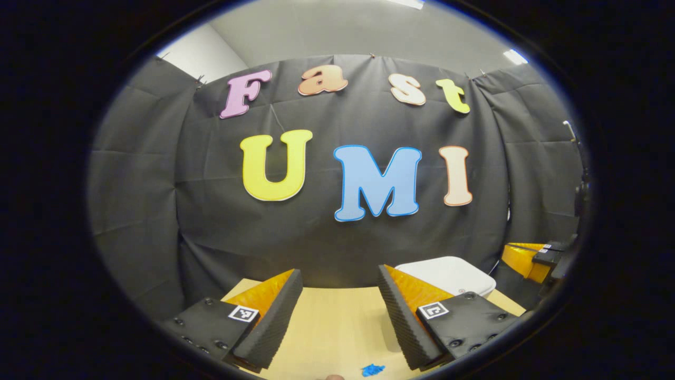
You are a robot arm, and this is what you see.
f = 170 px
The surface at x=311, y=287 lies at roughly sixty-six centimetres from the camera.
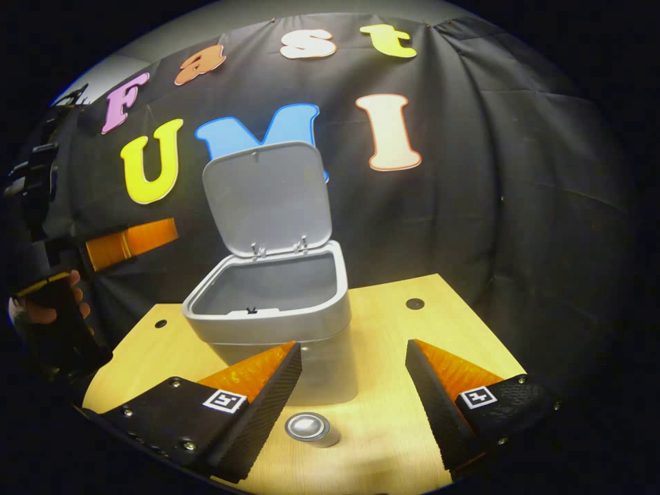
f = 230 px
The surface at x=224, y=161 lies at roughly thirty centimetres from the camera.
